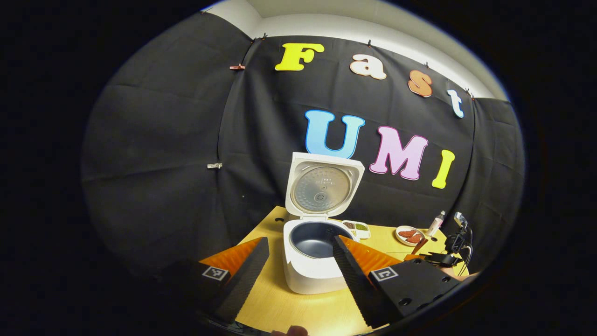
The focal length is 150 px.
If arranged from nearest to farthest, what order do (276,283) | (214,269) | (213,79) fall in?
(214,269), (276,283), (213,79)

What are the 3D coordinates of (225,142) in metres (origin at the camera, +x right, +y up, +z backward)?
(-0.445, 0.197, -0.803)

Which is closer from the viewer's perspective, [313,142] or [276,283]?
[276,283]

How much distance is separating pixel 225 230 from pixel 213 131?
0.77 meters

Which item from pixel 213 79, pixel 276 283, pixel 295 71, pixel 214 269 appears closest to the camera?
pixel 214 269

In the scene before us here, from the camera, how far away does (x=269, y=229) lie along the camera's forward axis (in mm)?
622

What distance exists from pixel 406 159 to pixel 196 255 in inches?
59.33

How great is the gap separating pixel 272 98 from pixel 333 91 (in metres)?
0.35

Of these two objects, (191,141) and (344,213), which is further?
(344,213)

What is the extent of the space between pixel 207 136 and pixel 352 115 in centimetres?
80.8

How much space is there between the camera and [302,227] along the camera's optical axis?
18.46 inches

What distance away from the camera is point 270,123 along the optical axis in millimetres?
795

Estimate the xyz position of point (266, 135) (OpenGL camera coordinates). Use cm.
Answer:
(-18.8, 23.2, -81.3)

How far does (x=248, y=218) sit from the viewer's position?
952 millimetres

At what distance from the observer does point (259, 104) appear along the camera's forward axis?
766 mm

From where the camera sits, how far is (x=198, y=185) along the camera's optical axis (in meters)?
0.70

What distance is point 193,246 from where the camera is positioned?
660 millimetres

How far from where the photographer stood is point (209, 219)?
2.617 feet

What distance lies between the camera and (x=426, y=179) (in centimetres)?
67.7

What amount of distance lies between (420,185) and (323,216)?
688 millimetres

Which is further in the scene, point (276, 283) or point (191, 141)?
point (191, 141)

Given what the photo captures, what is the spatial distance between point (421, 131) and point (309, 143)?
0.71 meters

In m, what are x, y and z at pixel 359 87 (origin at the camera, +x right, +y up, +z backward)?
(0.336, 0.529, -0.663)
